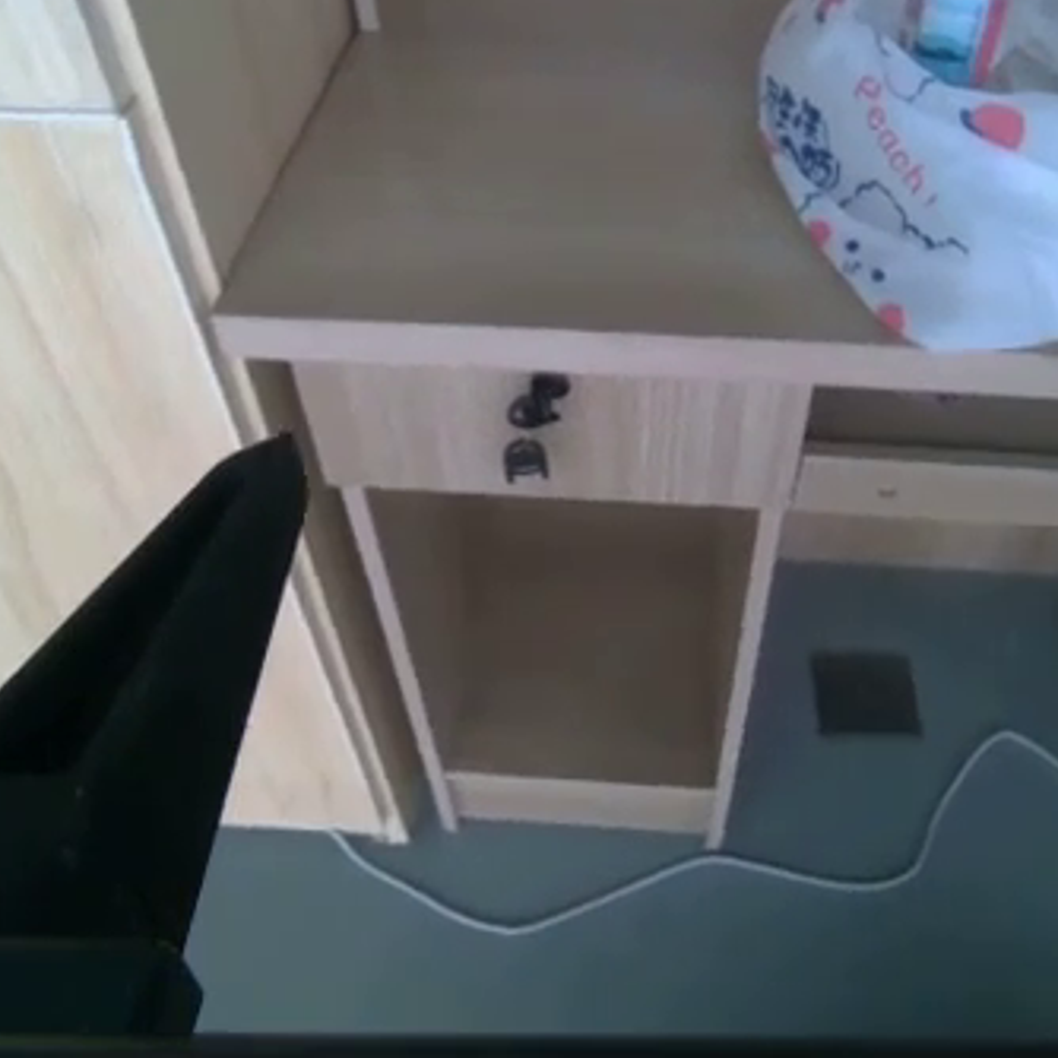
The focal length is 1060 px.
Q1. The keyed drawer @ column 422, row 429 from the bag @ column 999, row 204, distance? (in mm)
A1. ~316 mm.

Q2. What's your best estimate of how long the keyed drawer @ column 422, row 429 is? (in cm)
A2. ~27.5 cm.

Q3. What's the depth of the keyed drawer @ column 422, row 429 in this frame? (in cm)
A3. ~58.6 cm.

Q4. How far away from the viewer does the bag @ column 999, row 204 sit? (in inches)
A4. ~18.7 in.

